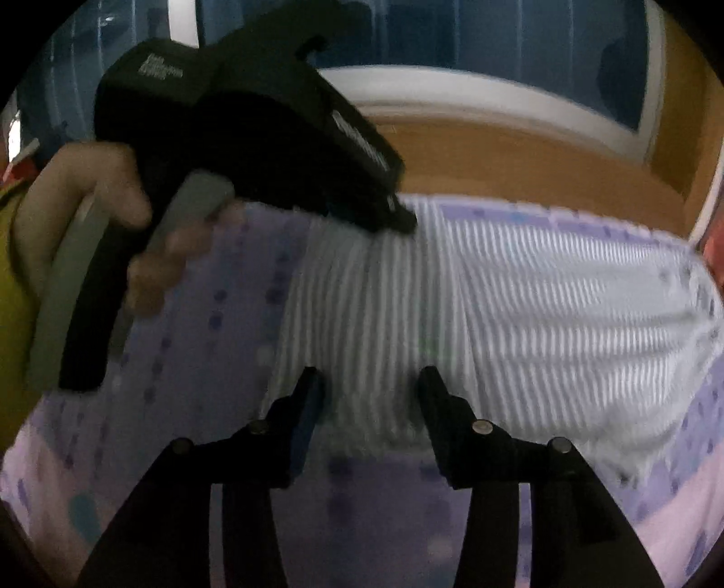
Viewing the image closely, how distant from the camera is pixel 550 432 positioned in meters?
0.107

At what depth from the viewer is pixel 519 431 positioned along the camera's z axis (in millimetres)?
111

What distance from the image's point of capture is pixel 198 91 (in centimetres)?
5.3
